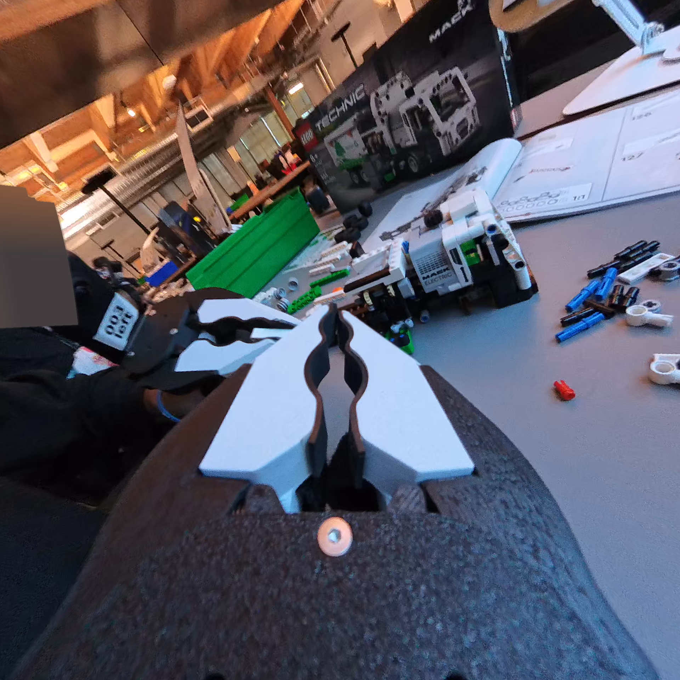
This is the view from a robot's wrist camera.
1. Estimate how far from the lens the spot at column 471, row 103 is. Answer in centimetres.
It's 40.6 centimetres away.
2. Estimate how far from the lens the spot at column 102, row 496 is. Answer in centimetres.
It's 40.2 centimetres away.
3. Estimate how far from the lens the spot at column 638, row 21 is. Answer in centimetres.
It's 32.4 centimetres away.
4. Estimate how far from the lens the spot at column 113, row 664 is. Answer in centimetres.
It's 3.7 centimetres away.
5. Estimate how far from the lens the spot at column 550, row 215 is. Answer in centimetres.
It's 23.8 centimetres away.
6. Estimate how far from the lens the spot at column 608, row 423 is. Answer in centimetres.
It's 12.7 centimetres away.
